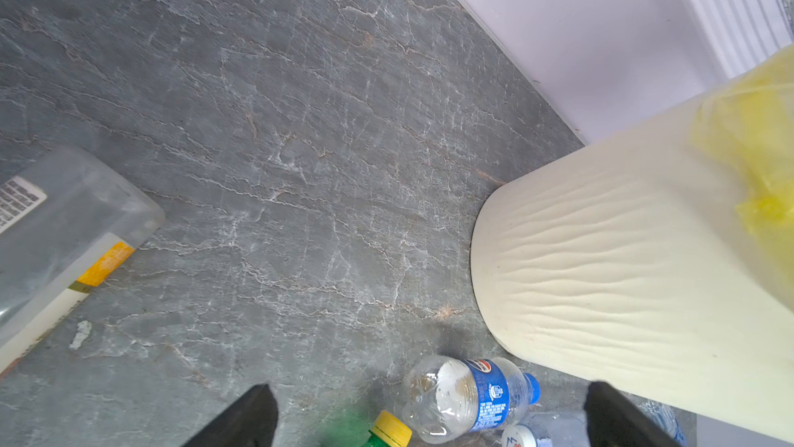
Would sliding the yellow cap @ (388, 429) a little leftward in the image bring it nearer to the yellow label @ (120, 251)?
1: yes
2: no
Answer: 1
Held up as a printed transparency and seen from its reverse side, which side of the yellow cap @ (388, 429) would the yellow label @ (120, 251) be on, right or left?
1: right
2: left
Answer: 1
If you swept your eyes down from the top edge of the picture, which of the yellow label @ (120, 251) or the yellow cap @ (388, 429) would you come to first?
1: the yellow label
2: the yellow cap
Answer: 1
